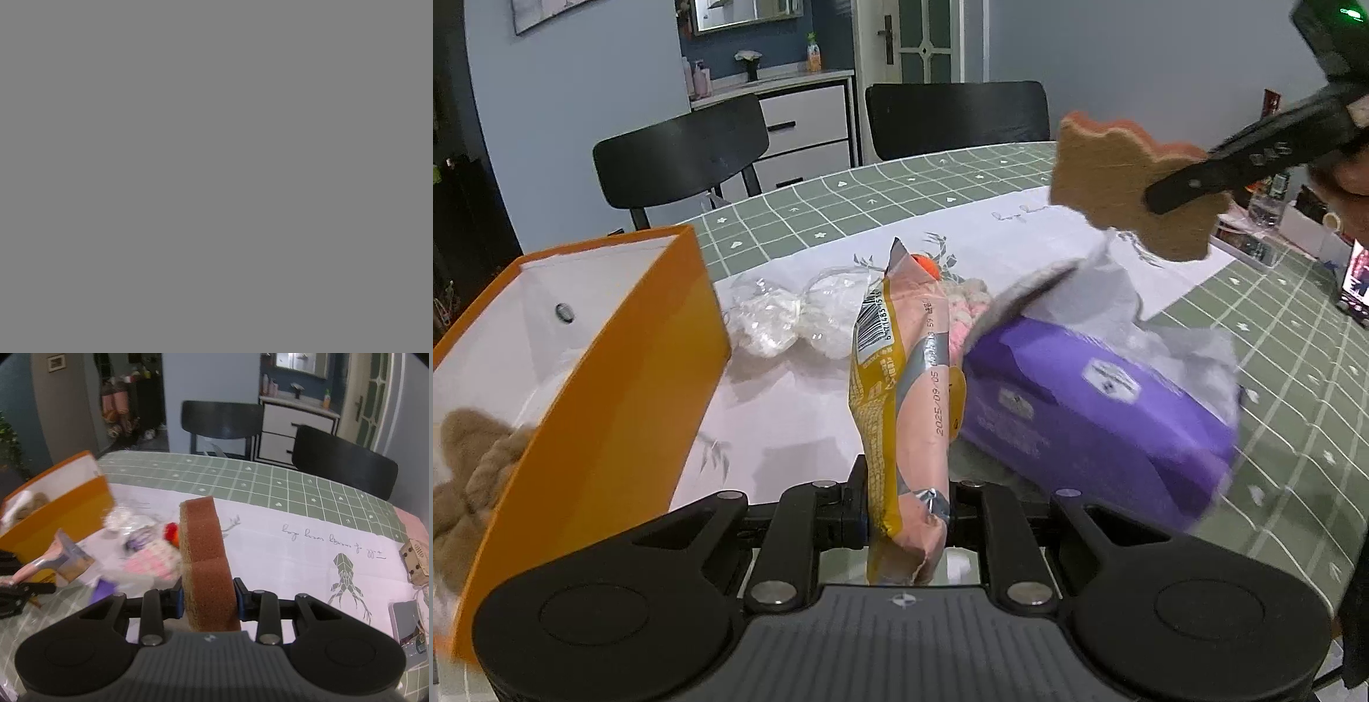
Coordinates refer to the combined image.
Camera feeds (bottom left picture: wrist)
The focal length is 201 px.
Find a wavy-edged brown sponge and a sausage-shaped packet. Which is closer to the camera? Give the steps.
Wavy-edged brown sponge: pixel (205, 559), depth ≈ 11.7 cm
Sausage-shaped packet: pixel (54, 562), depth ≈ 18.4 cm
Comparison: 11.7 < 18.4
Answer: wavy-edged brown sponge
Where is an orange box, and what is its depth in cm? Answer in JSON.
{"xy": [61, 511], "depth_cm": 30.0}
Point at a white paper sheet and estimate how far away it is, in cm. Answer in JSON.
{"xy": [295, 557], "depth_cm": 34.1}
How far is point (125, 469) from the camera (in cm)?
57.2
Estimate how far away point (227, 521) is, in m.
0.41
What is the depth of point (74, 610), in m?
0.26
